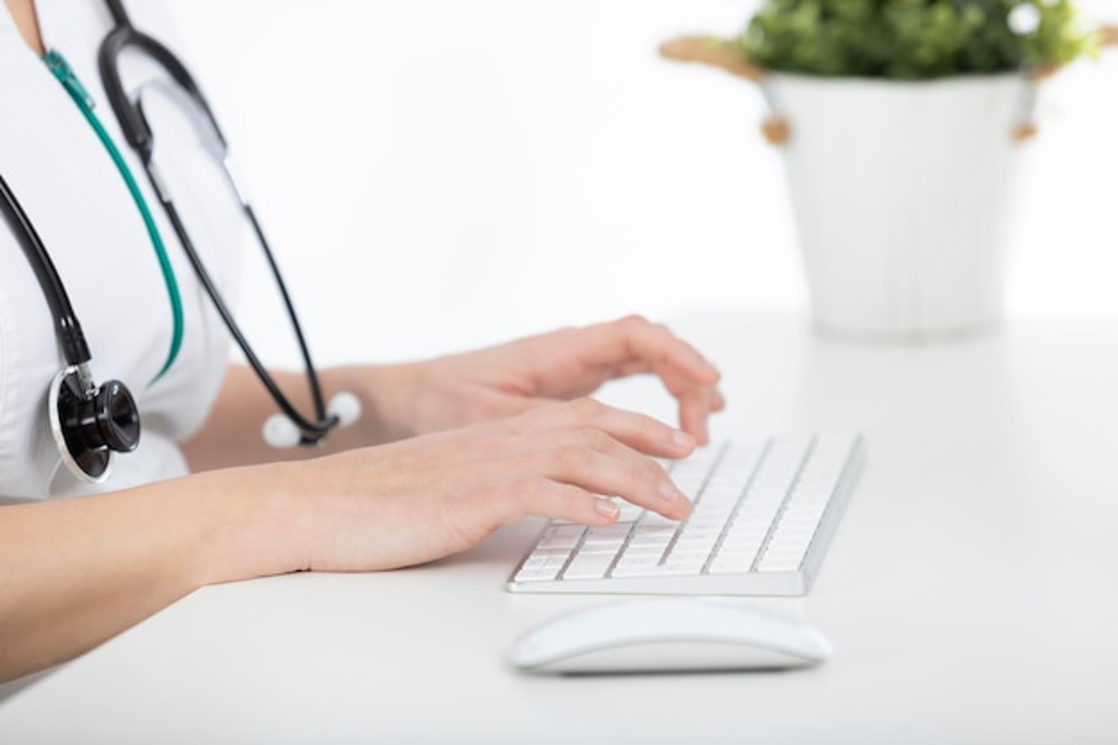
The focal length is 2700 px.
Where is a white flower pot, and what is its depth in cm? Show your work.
Location: (902, 199)
Edge pixels: (884, 81), (920, 338)
Size in pixels = sqrt((920 - 884)**2 + (338 - 81)**2) = 260 px
Physical size ~ 14.2 cm
Distance from the camera = focal length * physical size / size in pixels = 2700 * 14.2 / 260 = 147.5 cm
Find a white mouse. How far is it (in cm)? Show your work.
Location: (670, 640)
Edge pixels: (513, 647), (820, 636)
Size in pixels = sqrt((820 - 513)**2 + (647 - 636)**2) = 307 px
Physical size ~ 10.5 cm
Distance from the camera = focal length * physical size / size in pixels = 2700 * 10.5 / 307 = 92.3 cm
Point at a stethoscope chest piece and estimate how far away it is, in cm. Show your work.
Location: (91, 422)
Edge pixels: (72, 365), (108, 476)
Size in pixels = sqrt((108 - 72)**2 + (476 - 365)**2) = 117 px
Physical size ~ 4.7 cm
Distance from the camera = focal length * physical size / size in pixels = 2700 * 4.7 / 117 = 108.5 cm
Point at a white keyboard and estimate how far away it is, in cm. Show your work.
Location: (718, 535)
Edge pixels: (508, 588), (854, 477)
Size in pixels = sqrt((854 - 508)**2 + (588 - 477)**2) = 363 px
Physical size ~ 14.3 cm
Distance from the camera = focal length * physical size / size in pixels = 2700 * 14.3 / 363 = 106.4 cm
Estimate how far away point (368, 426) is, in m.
1.308
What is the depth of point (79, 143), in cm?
115.3
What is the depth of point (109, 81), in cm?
120.2
